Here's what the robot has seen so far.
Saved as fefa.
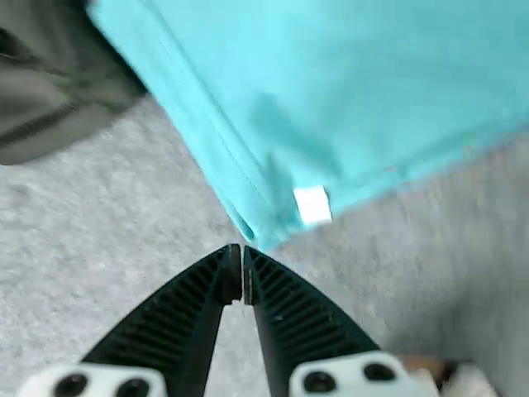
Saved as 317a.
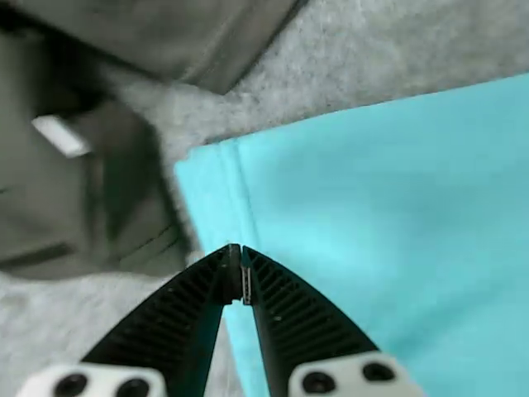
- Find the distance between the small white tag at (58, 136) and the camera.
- about 109 mm
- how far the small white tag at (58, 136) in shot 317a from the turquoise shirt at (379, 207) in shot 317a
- about 109 mm
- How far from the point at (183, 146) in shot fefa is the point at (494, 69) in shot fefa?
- about 145 mm
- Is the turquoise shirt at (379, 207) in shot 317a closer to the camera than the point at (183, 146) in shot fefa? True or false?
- true
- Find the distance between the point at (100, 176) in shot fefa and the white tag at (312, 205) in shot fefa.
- about 112 mm
